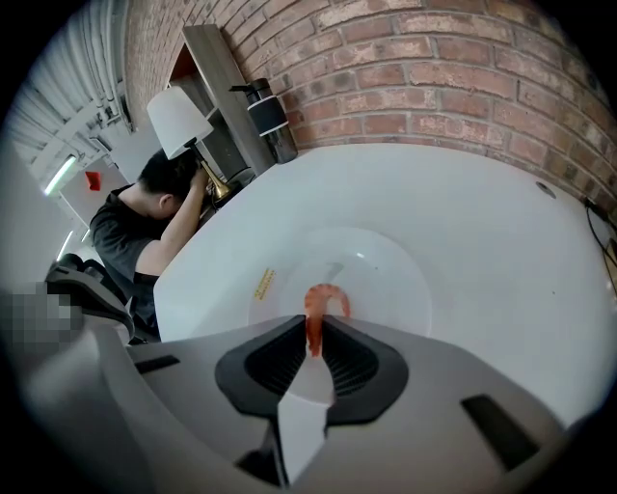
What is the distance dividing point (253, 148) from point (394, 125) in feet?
1.384

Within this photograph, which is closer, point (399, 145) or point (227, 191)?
point (399, 145)

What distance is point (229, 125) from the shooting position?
0.339 m

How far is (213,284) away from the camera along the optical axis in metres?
0.172

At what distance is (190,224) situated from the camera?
1.086 ft

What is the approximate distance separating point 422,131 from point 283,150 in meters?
0.366

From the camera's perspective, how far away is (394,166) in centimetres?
22.6

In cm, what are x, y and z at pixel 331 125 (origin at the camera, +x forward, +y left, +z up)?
(34.7, -5.4, 33.9)

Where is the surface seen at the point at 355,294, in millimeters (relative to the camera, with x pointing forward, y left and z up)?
(109, -34, -39)

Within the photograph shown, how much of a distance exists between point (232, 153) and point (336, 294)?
766 millimetres

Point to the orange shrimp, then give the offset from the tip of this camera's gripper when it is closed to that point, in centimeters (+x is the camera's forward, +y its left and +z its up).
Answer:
(322, 303), offset (1.1, -1.6, 0.4)

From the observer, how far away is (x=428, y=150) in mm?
236

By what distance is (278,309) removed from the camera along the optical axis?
0.118 meters

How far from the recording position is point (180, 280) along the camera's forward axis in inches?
8.08

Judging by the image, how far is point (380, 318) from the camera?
0.299 feet

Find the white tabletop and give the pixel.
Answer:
(482, 213)

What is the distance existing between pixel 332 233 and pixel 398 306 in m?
0.088

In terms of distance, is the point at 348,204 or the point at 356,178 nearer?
the point at 348,204

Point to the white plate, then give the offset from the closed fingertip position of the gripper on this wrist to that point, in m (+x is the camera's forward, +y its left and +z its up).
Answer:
(396,280), offset (-0.004, -0.073, 0.026)

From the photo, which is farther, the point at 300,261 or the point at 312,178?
the point at 312,178
